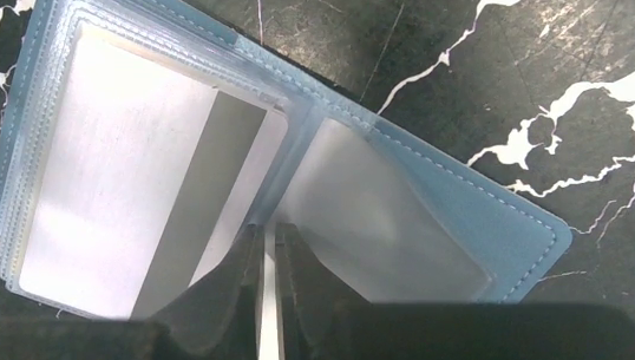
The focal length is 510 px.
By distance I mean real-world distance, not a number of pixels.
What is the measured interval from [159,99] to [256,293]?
0.06m

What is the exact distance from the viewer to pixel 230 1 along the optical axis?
0.13 metres

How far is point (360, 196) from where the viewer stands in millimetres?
141

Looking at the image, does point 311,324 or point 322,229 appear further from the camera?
point 322,229

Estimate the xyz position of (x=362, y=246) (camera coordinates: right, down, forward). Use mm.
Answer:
(12, 18, 145)

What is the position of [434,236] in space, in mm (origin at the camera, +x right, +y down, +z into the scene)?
(32, 15, 143)

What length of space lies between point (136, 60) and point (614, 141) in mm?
118

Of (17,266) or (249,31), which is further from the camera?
(17,266)

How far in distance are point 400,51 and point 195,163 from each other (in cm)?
6.0

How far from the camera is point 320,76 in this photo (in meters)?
0.14

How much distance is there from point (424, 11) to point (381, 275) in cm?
7.2

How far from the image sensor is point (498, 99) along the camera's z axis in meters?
0.13

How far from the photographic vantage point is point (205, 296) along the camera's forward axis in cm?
8.7

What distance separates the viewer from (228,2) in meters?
0.13

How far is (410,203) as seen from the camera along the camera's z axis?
14.1 cm

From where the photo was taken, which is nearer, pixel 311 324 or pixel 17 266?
pixel 311 324

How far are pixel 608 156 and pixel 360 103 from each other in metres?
0.06

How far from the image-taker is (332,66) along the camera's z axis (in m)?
0.13

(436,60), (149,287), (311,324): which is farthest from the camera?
(149,287)

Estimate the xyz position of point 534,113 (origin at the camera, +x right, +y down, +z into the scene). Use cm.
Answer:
(5.2, -1.6, 12.8)

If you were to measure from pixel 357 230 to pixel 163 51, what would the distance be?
70mm

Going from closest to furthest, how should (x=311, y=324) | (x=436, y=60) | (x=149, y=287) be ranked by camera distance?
(x=311, y=324) → (x=436, y=60) → (x=149, y=287)

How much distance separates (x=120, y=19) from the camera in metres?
0.12
